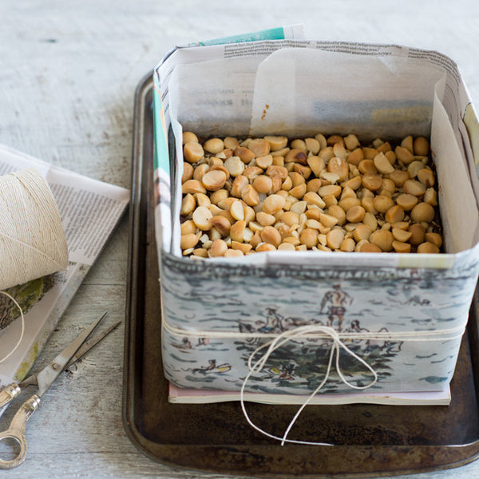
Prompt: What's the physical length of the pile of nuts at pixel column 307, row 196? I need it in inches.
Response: about 7.7 in

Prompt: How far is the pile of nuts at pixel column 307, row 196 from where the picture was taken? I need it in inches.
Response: about 27.9 in

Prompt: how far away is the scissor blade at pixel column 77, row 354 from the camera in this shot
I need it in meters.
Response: about 0.674 m

